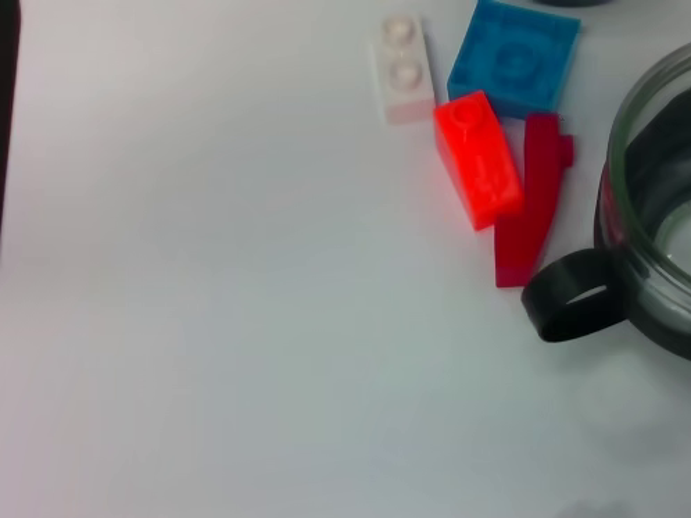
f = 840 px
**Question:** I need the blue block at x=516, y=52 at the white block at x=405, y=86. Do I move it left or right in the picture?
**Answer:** left

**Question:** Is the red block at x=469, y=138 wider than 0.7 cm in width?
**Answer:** yes

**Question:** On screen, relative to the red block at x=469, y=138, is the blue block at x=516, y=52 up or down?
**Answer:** up

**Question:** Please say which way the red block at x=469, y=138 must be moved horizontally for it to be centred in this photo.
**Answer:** left

